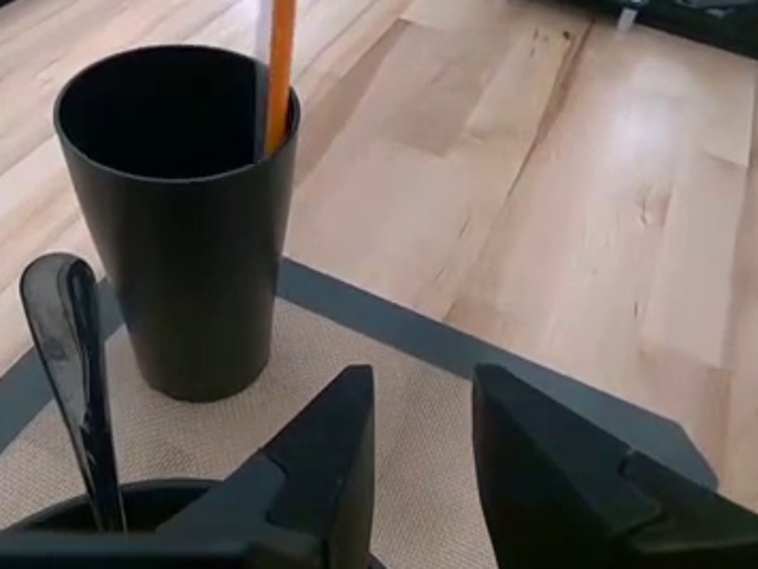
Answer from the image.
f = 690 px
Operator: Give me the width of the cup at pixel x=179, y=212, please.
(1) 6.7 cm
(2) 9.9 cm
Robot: (1)
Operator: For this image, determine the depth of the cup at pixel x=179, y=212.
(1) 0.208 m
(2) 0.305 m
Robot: (1)
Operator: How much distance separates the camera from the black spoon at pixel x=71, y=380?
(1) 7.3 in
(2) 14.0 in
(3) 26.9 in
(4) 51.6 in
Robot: (1)
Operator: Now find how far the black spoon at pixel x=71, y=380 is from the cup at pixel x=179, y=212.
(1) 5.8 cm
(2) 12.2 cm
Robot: (1)
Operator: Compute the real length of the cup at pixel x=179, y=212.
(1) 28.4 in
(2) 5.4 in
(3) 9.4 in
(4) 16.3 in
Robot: (2)
